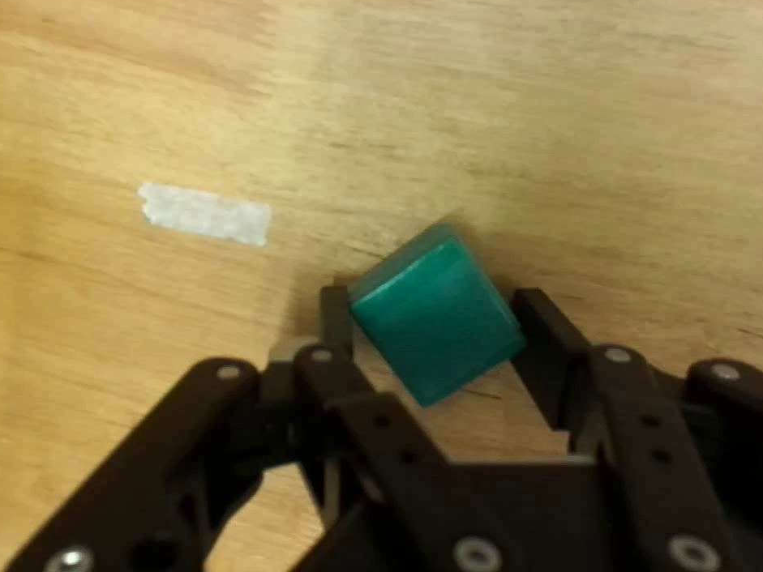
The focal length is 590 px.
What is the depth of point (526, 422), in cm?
17.7
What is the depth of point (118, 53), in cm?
17.6
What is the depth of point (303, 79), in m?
0.168
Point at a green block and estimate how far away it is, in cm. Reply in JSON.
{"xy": [440, 321], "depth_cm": 15.1}
